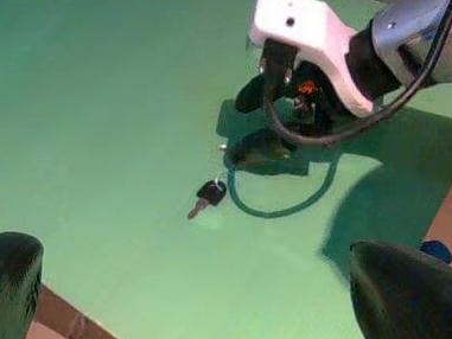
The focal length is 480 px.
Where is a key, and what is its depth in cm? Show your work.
Pixel: (212, 192)
Endpoints: (187, 218), (223, 182)
Size in the image = √((223 - 187)² + (218 - 182)²) = 51 px
Actual size ≈ 4.3 cm
Distance = focal length · actual size / size in the image = 480 · 4.3 / 51 = 40.5 cm
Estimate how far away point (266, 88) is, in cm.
31.2
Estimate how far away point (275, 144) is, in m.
0.37
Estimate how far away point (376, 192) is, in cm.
38.6
